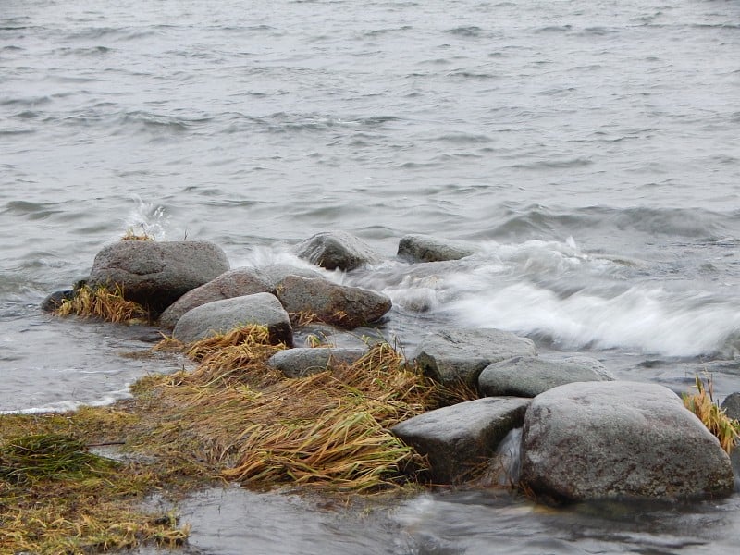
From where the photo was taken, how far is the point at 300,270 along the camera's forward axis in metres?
19.0

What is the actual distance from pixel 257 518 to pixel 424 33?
162 ft

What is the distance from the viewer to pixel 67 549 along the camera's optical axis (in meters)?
8.09

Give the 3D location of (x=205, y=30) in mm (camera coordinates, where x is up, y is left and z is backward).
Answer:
(7896, 5259, -62906)

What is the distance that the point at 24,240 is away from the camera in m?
24.6

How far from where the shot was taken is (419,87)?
43969 mm

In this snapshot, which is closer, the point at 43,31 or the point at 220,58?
the point at 220,58

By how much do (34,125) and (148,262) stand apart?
894 inches

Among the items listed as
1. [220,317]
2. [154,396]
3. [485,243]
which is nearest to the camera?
[154,396]

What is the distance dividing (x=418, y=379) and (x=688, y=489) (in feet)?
9.49

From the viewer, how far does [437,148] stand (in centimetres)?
3400

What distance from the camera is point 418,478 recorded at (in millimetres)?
10383

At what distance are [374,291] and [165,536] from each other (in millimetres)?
9608

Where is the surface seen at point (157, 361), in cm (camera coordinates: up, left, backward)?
(-62, 157, -1455)

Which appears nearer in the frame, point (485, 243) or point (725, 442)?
point (725, 442)

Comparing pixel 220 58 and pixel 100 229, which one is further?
pixel 220 58

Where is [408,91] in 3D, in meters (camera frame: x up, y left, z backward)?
(4.12, -0.85, -43.37)

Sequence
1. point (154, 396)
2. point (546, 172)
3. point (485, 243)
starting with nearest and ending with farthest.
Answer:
point (154, 396) < point (485, 243) < point (546, 172)

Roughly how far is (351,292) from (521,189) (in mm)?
11805

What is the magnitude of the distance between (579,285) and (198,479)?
10.2 m

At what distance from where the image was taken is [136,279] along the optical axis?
17.8 m

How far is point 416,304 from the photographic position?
62.2 feet

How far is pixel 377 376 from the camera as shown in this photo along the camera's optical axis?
12.6 meters
